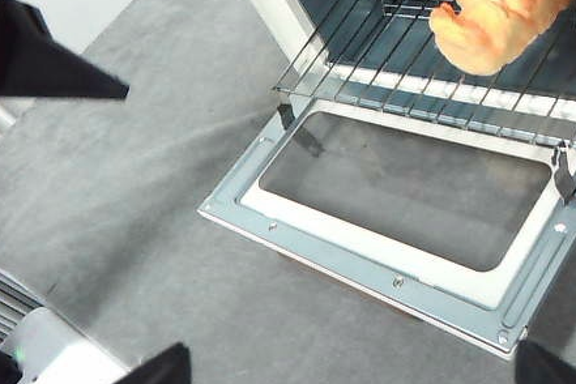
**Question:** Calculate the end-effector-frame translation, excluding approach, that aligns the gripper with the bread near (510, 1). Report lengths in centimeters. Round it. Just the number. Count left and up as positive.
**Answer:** (-10, +7)

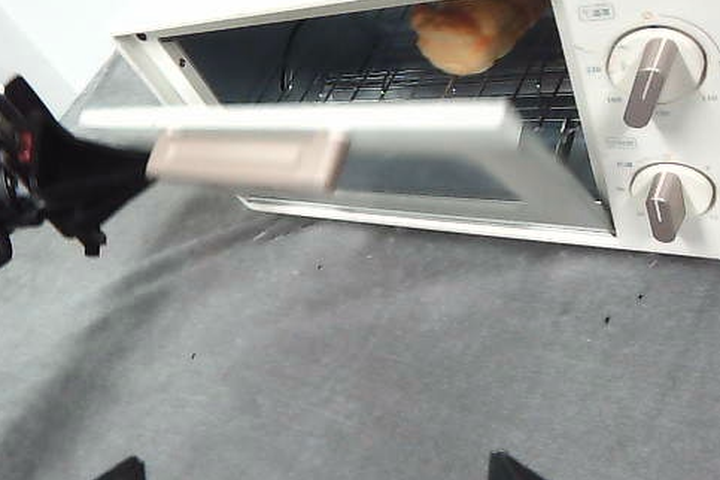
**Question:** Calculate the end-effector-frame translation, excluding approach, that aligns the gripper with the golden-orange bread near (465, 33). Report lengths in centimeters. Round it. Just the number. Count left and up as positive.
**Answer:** (-8, +8)

